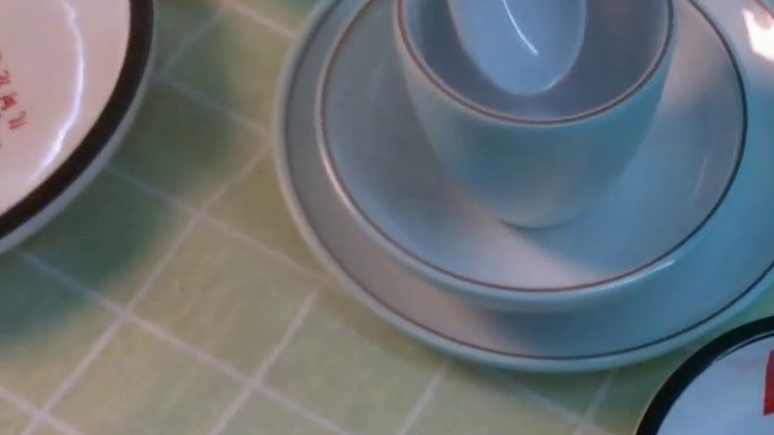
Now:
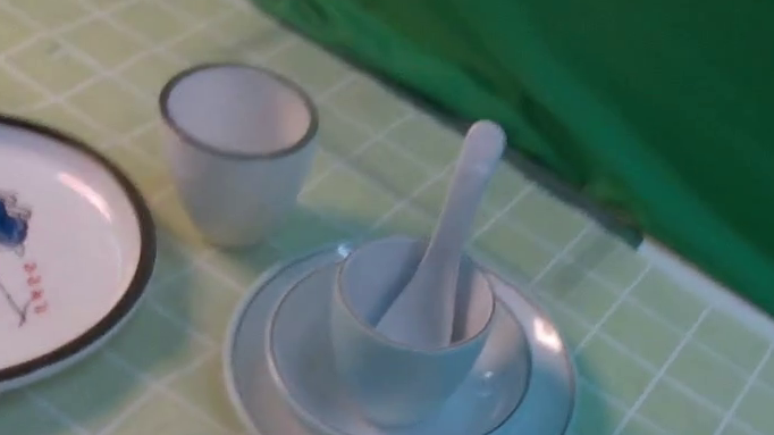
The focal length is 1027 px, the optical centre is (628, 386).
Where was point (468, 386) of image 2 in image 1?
[651, 144]
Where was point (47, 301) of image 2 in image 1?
[23, 109]
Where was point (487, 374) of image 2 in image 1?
[678, 111]
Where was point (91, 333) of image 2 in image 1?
[85, 150]
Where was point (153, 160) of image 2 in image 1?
out of view
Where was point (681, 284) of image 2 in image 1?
out of view
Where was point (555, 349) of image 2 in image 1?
out of view
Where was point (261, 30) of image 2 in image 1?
out of view
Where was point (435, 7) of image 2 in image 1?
out of view
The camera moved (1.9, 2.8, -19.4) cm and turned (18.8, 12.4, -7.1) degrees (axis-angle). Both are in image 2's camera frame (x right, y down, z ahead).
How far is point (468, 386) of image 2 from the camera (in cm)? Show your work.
Same point in image 1: (651, 144)
Lens distortion: small
With the camera's turn undone = (651, 144) rotated by (-18.8, -12.4, 7.1) degrees = (436, 476)
Shift in y = 476 - 386 = 90 px
Pixels from centre = 476 - 386 = 90 px
Depth = (focal length × move down - pixels from centre × move ahead) / shift = (1027 × 2.8 - 90 × (-19.4)) / 90 = (2875.6 - (-1746)) / 90 = 4621.6 / 90 = 51.4 cm
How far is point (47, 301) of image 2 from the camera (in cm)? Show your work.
Same point in image 1: (23, 109)
Lens distortion: small
With the camera's turn undone = (23, 109) rotated by (-18.8, -12.4, 7.1) degrees = (-259, 341)
Shift in x = -259 - 47 = -306 px
Pixels from centre = -259 - 628 = -887 px
Depth = (focal length × move right - pixels from centre × move ahead) / shift = (1027 × 1.9 - (-887) × (-19.4)) / (-306) = (1951.3 - 17207.8) / (-306) = -15256.5 / (-306) = 49.9 cm
